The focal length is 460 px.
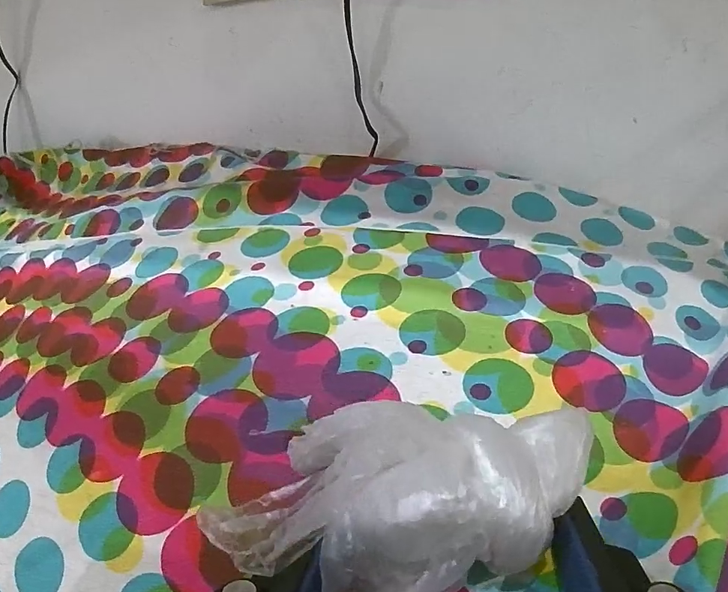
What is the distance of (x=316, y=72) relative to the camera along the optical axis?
266mm

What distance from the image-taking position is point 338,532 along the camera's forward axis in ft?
0.306

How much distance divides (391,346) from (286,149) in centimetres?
19.6

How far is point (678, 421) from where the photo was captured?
0.423 feet

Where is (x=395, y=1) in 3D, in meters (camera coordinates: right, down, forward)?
(0.008, -0.168, 0.224)

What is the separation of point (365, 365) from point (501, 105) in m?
0.174

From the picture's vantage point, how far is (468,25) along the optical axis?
0.220 metres

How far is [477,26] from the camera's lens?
21.9 cm

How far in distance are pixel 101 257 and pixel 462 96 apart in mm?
224

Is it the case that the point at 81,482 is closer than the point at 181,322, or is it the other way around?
the point at 81,482

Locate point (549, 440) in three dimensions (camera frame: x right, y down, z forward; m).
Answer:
(0.044, 0.034, 0.100)

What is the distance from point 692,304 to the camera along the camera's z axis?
0.179m

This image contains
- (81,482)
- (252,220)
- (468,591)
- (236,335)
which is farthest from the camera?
(252,220)

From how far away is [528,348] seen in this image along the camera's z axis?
16.3cm

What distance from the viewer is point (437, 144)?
272mm

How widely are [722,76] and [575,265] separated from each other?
146 mm

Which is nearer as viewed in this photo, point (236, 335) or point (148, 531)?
point (148, 531)

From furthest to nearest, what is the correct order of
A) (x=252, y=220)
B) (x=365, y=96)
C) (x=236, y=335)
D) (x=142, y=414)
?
(x=365, y=96) > (x=252, y=220) > (x=236, y=335) > (x=142, y=414)

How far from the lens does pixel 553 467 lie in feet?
0.314

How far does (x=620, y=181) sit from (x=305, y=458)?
23.7cm

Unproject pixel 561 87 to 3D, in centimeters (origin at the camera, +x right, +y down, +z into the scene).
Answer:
(10.2, -12.1, 22.3)

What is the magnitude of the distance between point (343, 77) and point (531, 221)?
0.472 ft
